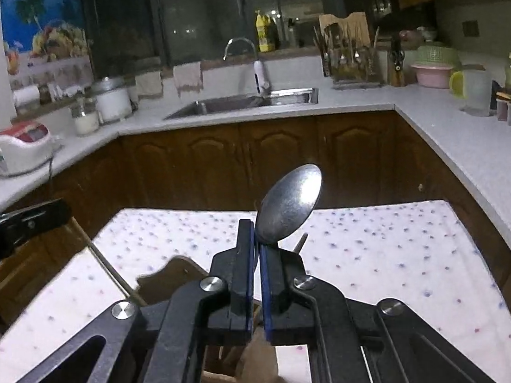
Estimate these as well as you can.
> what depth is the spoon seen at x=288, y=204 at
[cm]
10.8
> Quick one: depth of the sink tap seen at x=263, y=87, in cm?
163.9
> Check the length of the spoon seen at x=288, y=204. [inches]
1.5
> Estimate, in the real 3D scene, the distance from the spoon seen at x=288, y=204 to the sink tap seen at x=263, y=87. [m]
1.585
